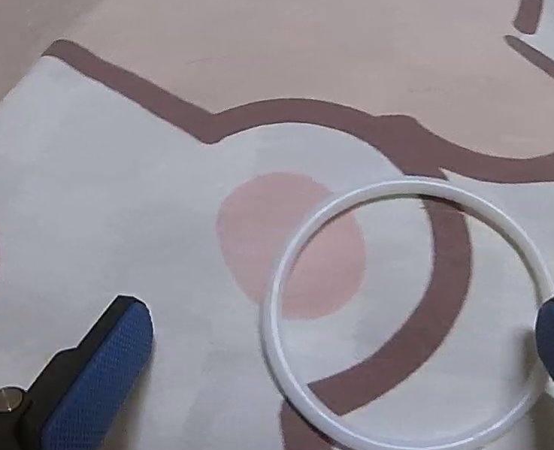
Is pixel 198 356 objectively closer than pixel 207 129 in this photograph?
Yes

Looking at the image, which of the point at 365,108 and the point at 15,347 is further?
the point at 365,108

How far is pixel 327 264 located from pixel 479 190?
0.054 metres

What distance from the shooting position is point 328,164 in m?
0.145

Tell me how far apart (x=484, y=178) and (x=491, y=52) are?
6.9 centimetres

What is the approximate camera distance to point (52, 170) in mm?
145

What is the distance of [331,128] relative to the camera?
5.97 inches

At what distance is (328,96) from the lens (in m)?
0.160

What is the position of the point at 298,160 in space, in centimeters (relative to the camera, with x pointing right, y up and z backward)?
(0.7, 2.1, -14.6)

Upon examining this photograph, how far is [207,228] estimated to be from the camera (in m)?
0.137

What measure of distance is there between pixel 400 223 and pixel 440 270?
0.062ft

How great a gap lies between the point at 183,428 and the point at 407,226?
0.085 metres

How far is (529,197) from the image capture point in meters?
0.131

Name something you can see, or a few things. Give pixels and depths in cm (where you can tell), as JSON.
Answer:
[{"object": "thin white ring", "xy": [288, 379]}, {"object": "cartoon-print bedsheet", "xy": [195, 106], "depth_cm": 16.1}]

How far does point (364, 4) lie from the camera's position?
189mm

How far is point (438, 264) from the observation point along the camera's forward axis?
12.5cm

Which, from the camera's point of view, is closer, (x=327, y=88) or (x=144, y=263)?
(x=144, y=263)

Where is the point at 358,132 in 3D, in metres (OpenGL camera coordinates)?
(0.027, 0.031, -0.150)
